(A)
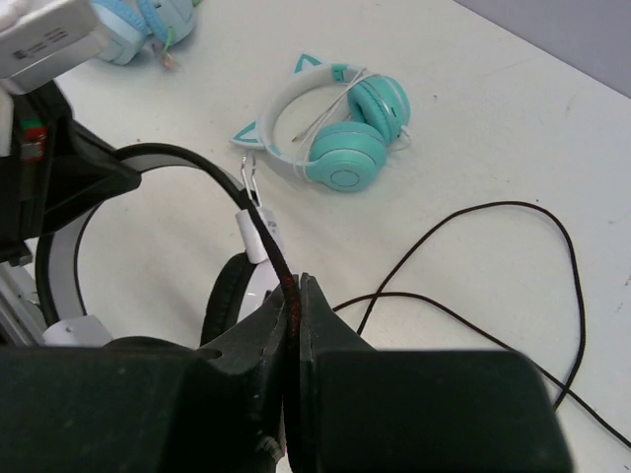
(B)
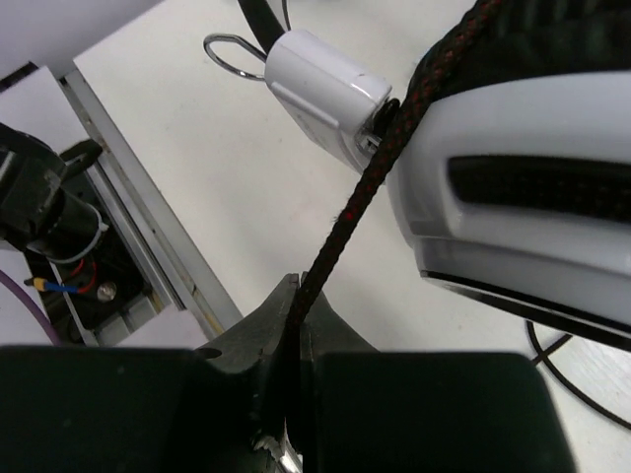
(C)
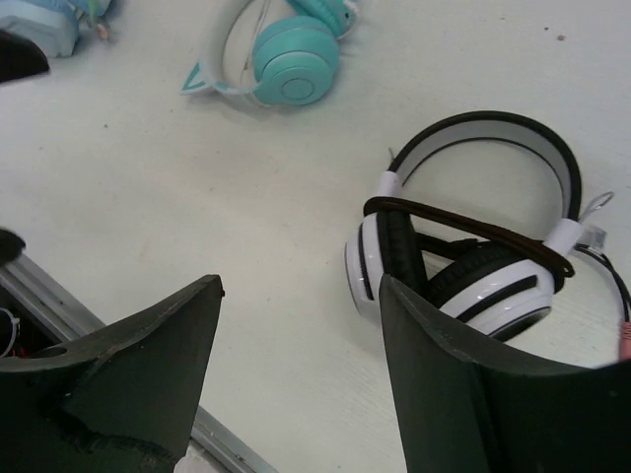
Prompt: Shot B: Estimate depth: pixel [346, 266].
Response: It's about 340 millimetres away.

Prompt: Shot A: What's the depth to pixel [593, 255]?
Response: Depth: 435 millimetres.

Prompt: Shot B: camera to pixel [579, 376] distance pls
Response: Pixel [579, 376] sits about 276 millimetres away.

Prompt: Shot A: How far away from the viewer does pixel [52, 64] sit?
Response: I'd say 133 millimetres.

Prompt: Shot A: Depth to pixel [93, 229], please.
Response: 479 millimetres from the camera.

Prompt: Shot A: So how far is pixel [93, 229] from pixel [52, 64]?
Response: Somewhere around 395 millimetres.

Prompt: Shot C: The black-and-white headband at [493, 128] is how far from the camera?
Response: It's 337 millimetres away.

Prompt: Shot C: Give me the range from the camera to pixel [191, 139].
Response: That's 463 millimetres.

